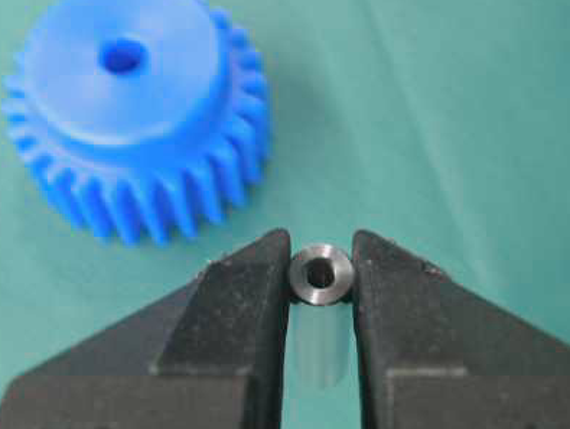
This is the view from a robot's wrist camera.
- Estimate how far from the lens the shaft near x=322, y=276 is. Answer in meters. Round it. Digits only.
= 0.16
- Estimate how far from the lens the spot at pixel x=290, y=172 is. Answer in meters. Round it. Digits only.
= 0.31
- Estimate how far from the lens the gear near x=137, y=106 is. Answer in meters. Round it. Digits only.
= 0.27
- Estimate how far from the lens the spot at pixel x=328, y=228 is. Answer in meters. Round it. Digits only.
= 0.30
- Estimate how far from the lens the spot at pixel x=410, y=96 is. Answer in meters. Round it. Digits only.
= 0.32
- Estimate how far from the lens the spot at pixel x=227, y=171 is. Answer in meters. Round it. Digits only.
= 0.28
